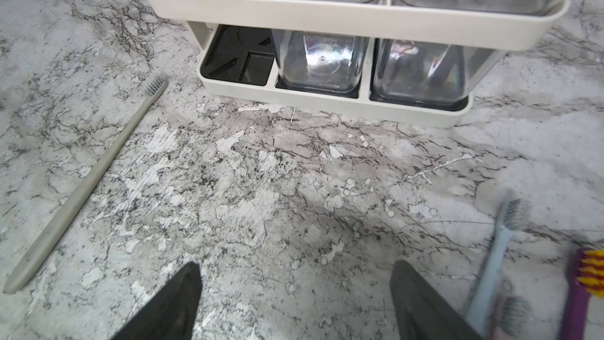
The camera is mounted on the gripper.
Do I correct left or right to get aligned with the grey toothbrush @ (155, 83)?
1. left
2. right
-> 1. left
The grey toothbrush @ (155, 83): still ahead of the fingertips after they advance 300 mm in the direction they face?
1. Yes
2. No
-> 2. No
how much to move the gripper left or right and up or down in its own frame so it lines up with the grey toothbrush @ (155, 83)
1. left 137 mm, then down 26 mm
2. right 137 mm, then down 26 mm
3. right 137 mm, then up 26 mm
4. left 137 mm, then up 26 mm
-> 4. left 137 mm, then up 26 mm
